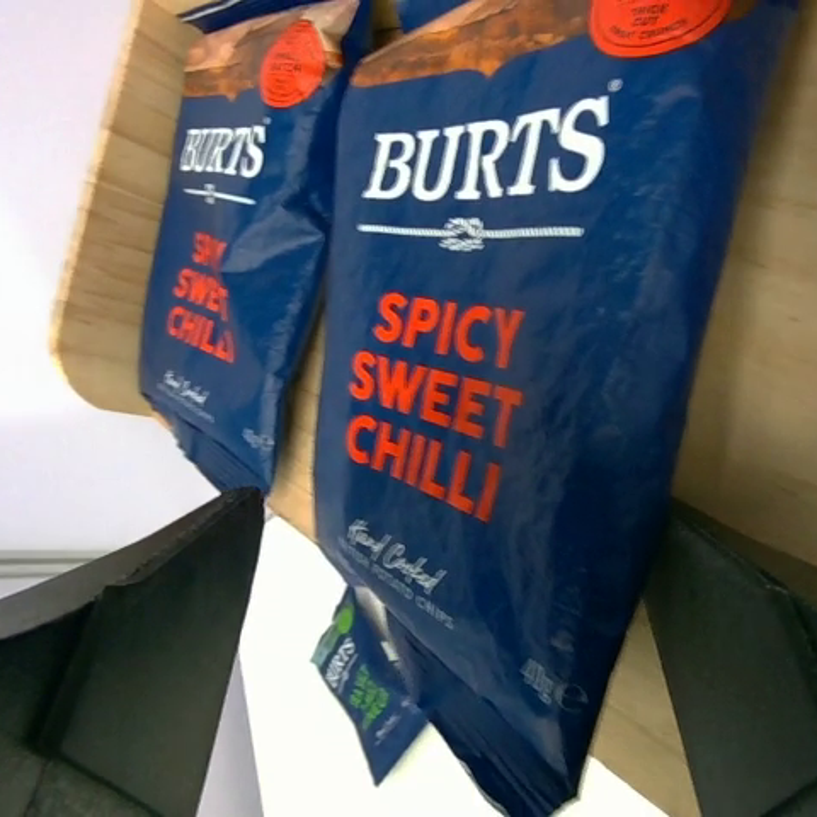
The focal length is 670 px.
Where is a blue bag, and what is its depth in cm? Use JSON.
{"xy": [351, 659], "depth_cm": 78.1}
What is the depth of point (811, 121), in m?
0.14
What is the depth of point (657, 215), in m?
0.12
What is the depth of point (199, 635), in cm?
11.5
